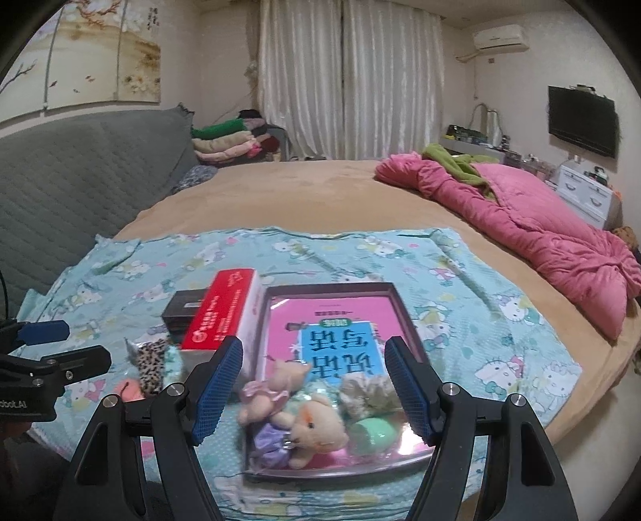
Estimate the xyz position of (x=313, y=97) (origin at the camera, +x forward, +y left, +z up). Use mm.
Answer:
(2254, 33, 1968)

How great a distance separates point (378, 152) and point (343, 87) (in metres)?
0.899

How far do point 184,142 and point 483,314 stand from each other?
6.354ft

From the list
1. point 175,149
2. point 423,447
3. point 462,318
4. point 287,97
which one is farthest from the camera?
point 287,97

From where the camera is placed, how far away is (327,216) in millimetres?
781

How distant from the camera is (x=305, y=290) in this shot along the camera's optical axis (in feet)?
1.415

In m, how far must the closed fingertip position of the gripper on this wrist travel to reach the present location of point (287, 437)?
0.138

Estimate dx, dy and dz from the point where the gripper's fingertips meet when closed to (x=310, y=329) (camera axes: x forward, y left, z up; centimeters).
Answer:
(25.1, 0.9, -4.9)

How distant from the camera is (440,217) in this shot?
780 millimetres

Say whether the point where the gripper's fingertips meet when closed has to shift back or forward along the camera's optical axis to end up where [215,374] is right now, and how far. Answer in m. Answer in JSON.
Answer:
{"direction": "back", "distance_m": 0.045}

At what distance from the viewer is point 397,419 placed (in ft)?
0.719

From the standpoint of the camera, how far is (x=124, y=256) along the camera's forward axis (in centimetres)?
58.4

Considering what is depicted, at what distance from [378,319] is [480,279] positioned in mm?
278

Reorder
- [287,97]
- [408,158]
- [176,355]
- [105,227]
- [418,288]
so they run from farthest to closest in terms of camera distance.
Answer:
[287,97]
[408,158]
[105,227]
[418,288]
[176,355]

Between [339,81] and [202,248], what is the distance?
2654 mm

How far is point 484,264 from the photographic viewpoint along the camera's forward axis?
19.35 inches

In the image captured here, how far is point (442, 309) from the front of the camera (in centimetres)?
39.9

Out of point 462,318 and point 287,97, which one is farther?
point 287,97

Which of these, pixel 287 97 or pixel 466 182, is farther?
pixel 287 97

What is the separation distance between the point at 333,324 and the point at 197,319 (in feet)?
0.678

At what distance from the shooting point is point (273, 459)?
181 millimetres

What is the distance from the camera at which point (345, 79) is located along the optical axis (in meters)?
2.139

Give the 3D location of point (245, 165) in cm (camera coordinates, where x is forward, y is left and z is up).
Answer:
(168.2, 53.1, 81.7)

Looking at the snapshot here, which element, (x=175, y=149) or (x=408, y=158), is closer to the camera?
(x=408, y=158)

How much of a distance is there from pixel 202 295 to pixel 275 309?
0.405ft

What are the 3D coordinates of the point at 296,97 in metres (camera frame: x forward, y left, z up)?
(2.239, 0.216, 1.967)

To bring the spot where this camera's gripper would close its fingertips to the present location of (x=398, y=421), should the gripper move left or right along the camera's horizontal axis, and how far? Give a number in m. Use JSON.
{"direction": "right", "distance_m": 0.086}
